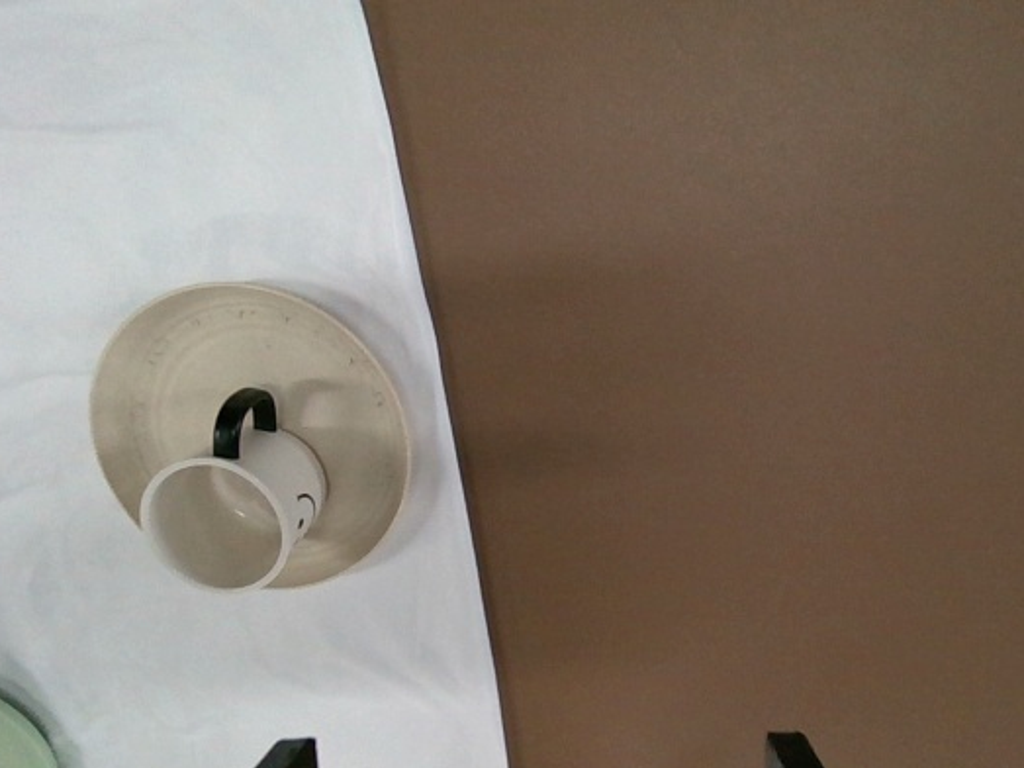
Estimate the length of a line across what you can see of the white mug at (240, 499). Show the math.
Physical size ≈ 11.7 cm
Edges: (174, 569), (297, 440)
Size in pixels = √((297 − 174)² + (569 − 440)²) = 178 px
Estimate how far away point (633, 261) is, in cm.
50.7
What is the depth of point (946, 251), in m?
0.498
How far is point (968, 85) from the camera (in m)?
0.465
